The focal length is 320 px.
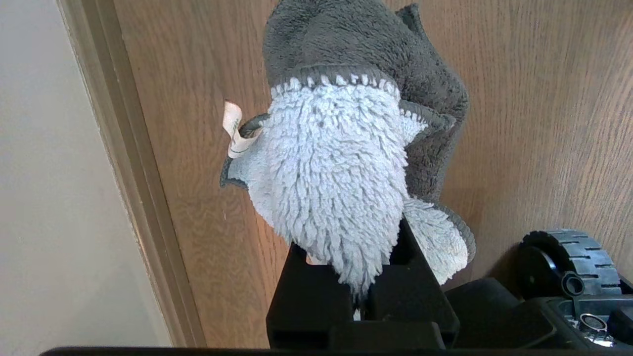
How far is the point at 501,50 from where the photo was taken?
0.41 m

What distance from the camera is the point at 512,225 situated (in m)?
0.52

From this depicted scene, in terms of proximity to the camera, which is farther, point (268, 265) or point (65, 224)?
point (268, 265)

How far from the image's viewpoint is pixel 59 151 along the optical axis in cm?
32.5

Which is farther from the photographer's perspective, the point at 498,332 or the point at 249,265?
the point at 249,265

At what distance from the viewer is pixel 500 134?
45.8 cm

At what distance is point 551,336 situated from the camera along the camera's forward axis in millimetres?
315

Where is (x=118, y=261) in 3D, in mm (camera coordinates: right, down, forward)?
(-255, 101, 417)

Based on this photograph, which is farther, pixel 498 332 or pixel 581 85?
pixel 581 85

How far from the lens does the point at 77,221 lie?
1.147 feet

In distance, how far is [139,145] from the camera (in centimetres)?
44.1

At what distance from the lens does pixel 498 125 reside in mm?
453

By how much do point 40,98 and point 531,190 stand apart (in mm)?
626

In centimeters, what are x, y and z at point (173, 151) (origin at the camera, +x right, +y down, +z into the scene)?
(-20.8, -4.7, 47.3)

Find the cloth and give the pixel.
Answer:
(341, 167)

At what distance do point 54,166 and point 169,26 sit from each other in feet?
0.70

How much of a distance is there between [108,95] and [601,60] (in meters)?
0.62

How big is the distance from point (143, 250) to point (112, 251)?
0.06 metres

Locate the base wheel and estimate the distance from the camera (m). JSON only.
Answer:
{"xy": [568, 262], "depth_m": 0.417}
